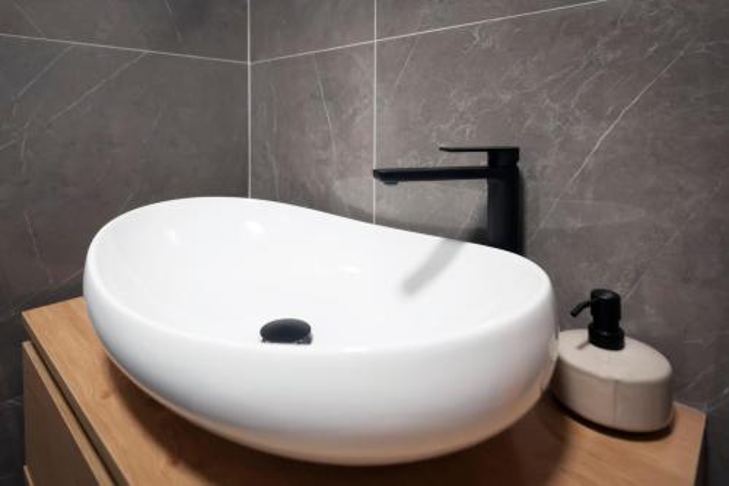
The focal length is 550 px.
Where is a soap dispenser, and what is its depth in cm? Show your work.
Pixel: (613, 372)
Edges: (572, 311), (652, 431)
Size in pixels = sqrt((652 - 572)^2 + (431 - 311)^2) = 144 px
True size: about 15.6 cm
Distance from the camera = focal length * true size / size in pixels = 550 * 15.6 / 144 = 59.6 cm
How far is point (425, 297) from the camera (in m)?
0.76
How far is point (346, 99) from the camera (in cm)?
104.6
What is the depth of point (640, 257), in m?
0.69
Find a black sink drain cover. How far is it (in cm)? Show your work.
Pixel: (287, 332)
Edges: (261, 332), (311, 332)
Size in pixels = 311 - 261 = 50 px
True size: about 6.4 cm
Distance from the camera = focal length * true size / size in pixels = 550 * 6.4 / 50 = 70.4 cm
